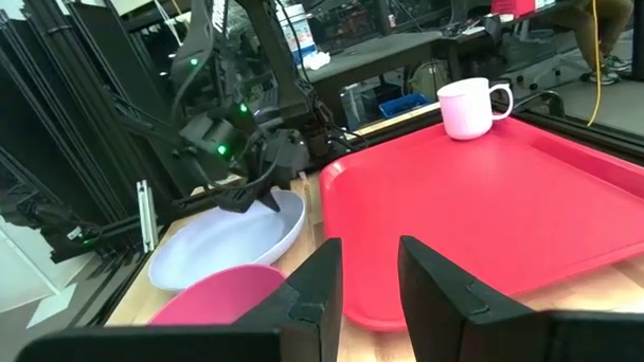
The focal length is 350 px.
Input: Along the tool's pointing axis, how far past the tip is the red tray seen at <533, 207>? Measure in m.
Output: about 0.275 meters
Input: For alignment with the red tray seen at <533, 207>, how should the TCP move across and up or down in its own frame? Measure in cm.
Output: right by 21.9 centimeters, down by 10.5 centimeters
